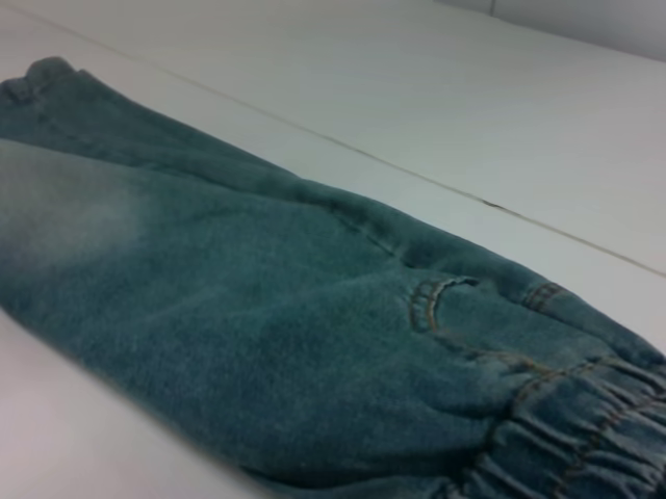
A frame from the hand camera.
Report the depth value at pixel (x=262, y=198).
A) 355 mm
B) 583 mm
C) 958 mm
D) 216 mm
A)
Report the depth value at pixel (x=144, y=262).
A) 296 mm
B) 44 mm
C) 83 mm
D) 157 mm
A)
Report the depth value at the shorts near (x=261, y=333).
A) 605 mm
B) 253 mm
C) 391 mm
B)
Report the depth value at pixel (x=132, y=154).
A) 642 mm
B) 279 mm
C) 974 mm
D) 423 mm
D)
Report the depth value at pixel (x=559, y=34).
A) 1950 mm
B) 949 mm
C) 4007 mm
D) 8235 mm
B)
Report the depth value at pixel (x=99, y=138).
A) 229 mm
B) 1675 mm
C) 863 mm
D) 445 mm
D)
